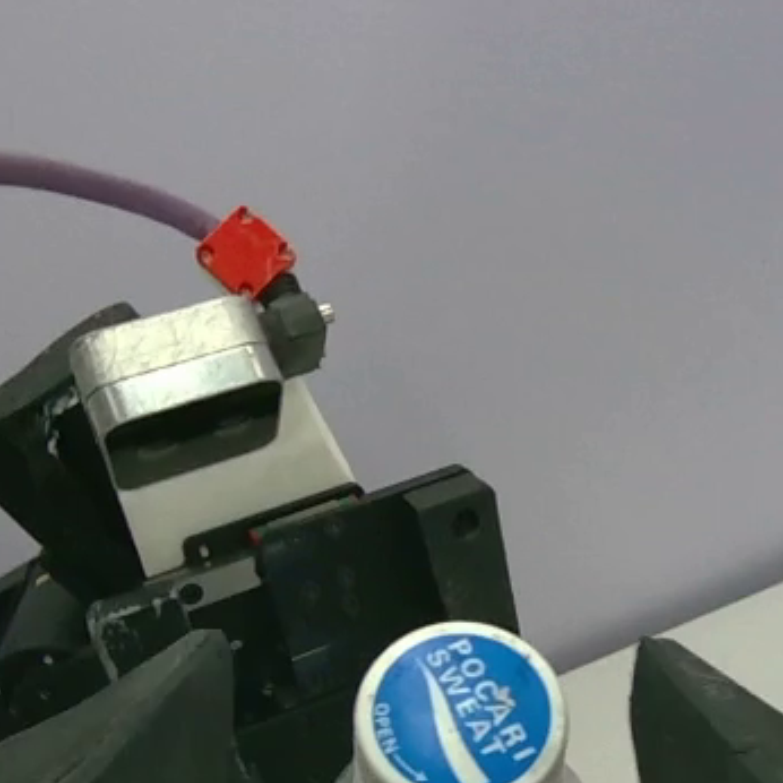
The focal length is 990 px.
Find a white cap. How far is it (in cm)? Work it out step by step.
Pixel: (460, 729)
Endpoints: (356, 752), (562, 752)
Size in the image = 562 - 356 = 206 px
True size: about 2.8 cm
Distance = focal length * true size / size in the image = 990 * 2.8 / 206 = 13.5 cm
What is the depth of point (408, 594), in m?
0.263
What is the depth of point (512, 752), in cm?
13.2
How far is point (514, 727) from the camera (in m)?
0.133
